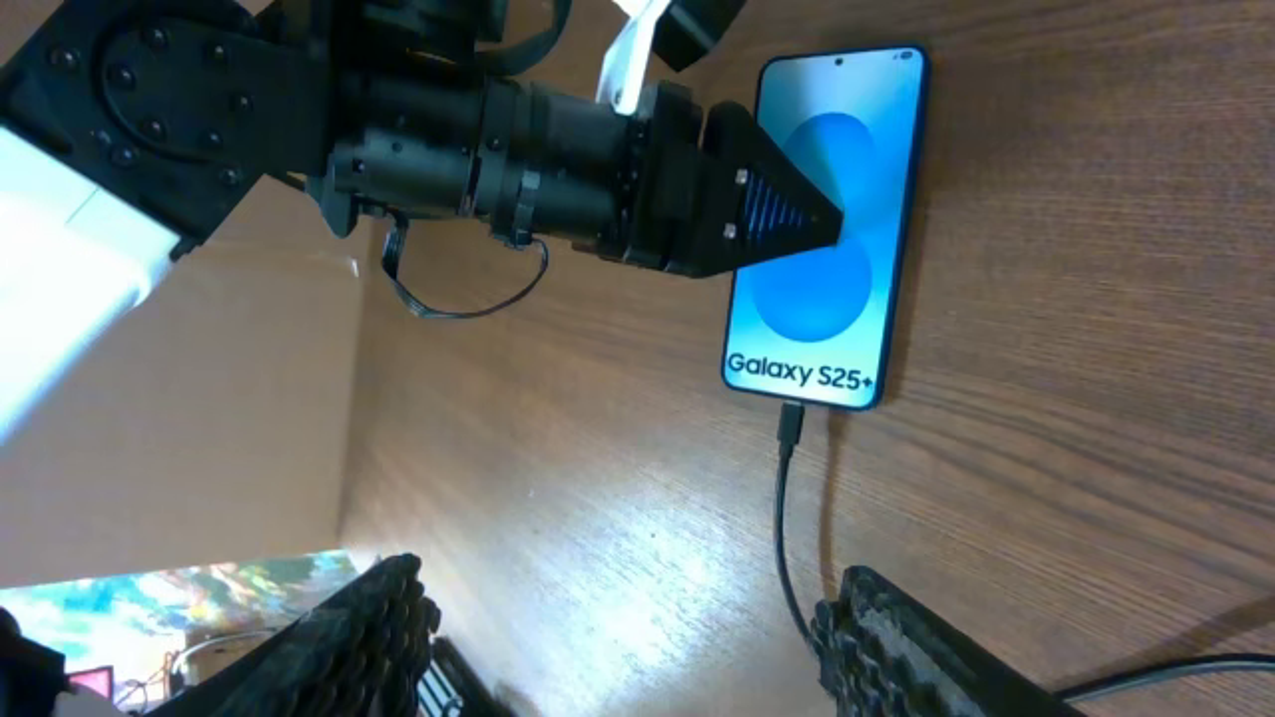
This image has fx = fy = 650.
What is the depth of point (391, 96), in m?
0.207
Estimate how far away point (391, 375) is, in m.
0.754
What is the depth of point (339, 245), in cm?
81.3
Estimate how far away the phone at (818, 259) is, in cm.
29.6
